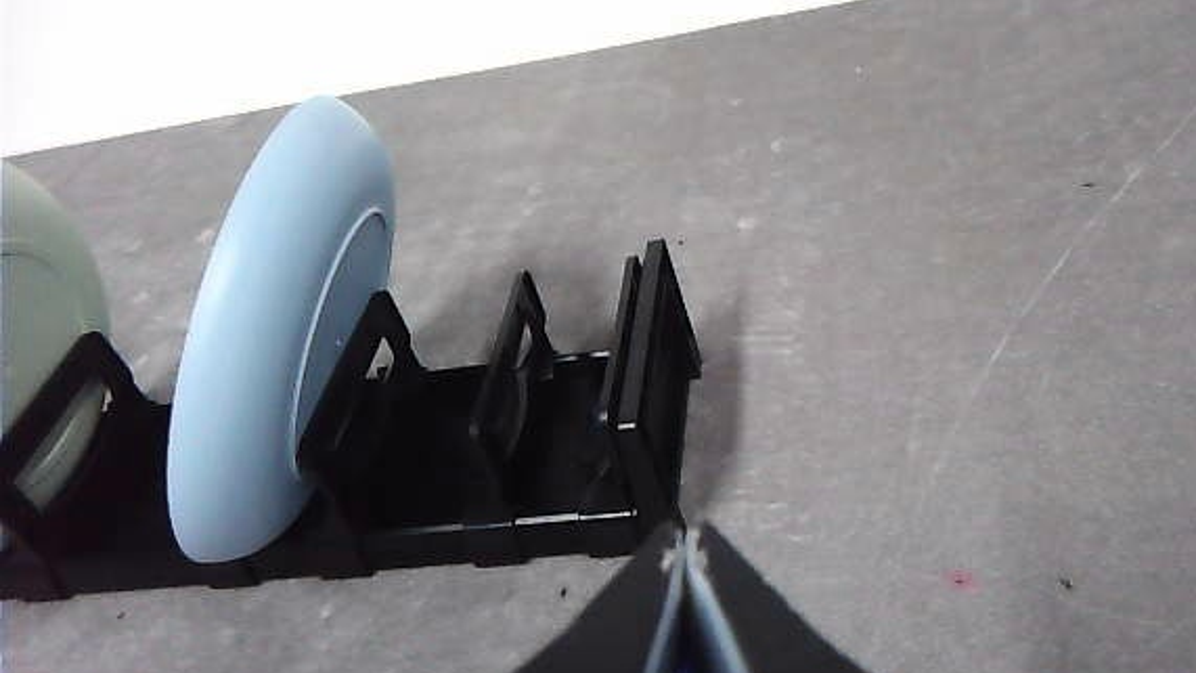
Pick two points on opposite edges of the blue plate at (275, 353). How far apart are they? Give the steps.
Actual size ≈ 18.5 cm
Edge pixels: (193, 561), (355, 111)
Size in the image = √((355 - 193)² + (561 - 111)²) = 478 px
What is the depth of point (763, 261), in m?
0.53
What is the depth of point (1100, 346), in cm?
42.4
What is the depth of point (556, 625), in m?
0.38
